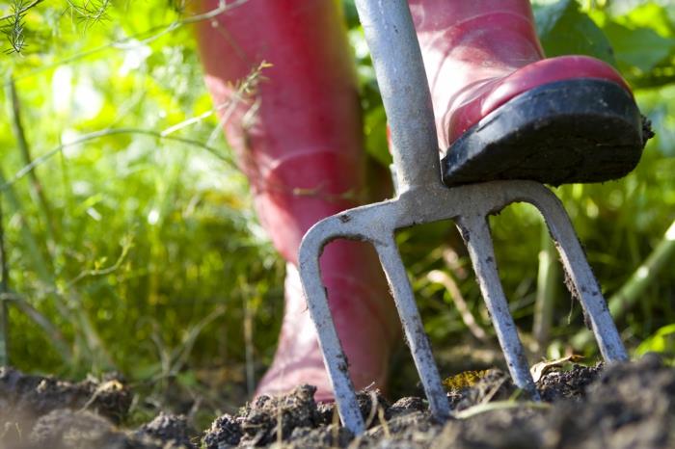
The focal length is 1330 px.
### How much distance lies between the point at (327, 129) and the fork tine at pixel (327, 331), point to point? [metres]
0.44 m

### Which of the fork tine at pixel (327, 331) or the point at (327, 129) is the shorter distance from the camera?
the fork tine at pixel (327, 331)

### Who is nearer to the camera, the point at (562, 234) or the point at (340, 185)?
the point at (562, 234)

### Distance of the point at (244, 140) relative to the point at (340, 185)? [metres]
0.13 m

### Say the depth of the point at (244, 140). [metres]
1.56 m

